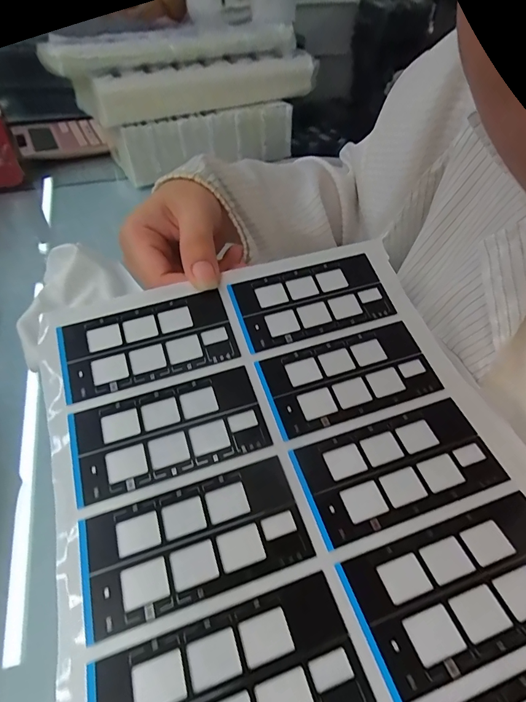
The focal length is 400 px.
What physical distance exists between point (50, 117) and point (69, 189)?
0.778 ft

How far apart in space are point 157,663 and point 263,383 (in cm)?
12.1

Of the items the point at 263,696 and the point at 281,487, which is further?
the point at 281,487

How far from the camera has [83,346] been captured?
211mm

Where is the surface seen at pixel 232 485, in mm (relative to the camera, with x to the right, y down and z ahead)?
(-14, 61, 182)

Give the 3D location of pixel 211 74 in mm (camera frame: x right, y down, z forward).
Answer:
(-70, -370, 540)

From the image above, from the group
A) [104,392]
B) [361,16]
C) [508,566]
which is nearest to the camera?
[508,566]

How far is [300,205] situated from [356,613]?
286mm

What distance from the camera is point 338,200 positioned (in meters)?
0.37

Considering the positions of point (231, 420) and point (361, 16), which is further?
point (361, 16)

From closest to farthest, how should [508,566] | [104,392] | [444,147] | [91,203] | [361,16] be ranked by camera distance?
[508,566] < [104,392] < [444,147] < [91,203] < [361,16]

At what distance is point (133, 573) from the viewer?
160 millimetres

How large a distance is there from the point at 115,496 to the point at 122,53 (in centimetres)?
47.8

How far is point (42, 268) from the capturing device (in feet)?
2.47

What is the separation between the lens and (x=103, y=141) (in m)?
0.52

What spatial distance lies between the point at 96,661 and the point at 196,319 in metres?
0.15

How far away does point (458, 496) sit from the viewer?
178 millimetres

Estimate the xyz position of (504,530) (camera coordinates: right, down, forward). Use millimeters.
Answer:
(101, 75, 168)

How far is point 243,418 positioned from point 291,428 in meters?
0.02

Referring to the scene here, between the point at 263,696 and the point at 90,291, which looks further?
the point at 90,291

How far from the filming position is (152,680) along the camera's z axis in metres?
0.14

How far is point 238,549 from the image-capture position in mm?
165

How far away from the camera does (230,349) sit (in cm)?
21.8
